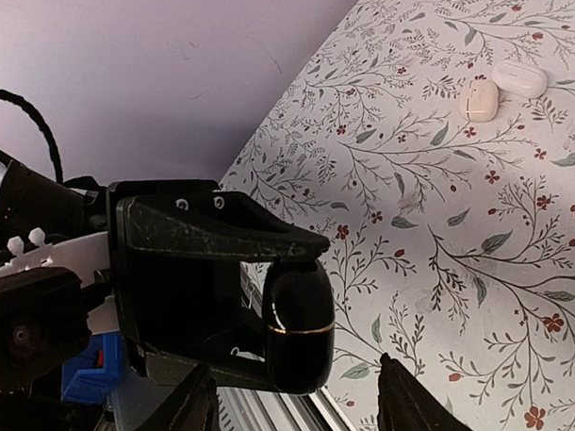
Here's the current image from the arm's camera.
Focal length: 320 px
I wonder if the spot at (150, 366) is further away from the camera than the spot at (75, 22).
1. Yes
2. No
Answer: 2.
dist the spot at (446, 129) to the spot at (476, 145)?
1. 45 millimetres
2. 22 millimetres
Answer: 1.
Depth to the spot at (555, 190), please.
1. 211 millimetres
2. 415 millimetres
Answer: 1.
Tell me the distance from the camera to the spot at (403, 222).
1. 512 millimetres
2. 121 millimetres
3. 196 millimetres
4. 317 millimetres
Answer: 4.
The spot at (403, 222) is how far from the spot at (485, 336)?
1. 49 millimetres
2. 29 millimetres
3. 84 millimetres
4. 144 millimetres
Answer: 4.
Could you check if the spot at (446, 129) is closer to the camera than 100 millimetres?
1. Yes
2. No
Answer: 2.
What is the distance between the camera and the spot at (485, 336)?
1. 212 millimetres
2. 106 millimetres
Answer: 1.
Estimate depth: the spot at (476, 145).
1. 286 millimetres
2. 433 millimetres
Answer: 1.
